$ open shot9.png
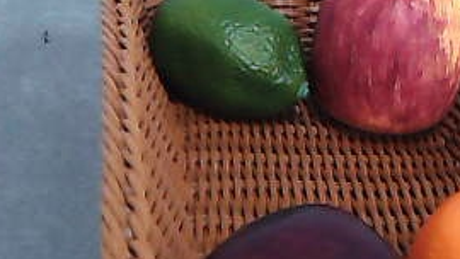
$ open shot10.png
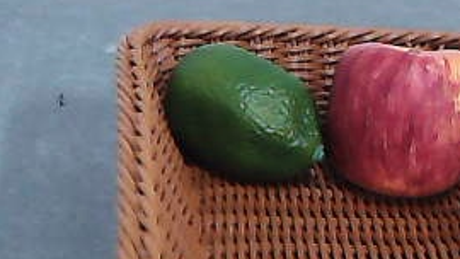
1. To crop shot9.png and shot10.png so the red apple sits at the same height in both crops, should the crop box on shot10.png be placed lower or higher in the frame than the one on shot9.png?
lower
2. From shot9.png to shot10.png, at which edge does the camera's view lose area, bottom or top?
bottom
